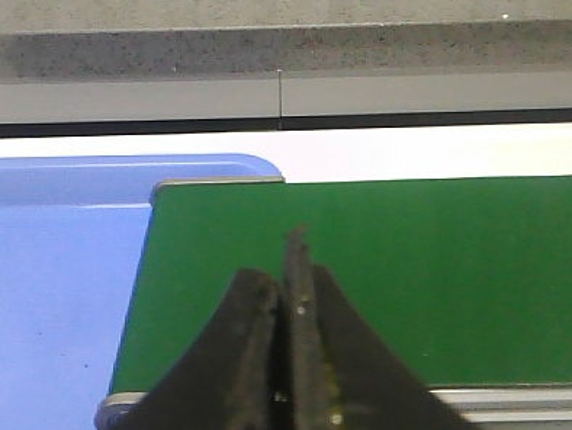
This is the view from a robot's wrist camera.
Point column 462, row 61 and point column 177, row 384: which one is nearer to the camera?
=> point column 177, row 384
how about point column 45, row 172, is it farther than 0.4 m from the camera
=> yes
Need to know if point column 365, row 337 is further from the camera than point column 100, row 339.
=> no
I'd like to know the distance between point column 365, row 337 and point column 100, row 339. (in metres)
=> 0.346
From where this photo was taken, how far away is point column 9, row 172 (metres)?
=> 0.495
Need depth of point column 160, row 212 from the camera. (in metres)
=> 0.395
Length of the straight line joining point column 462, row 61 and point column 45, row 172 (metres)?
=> 0.325
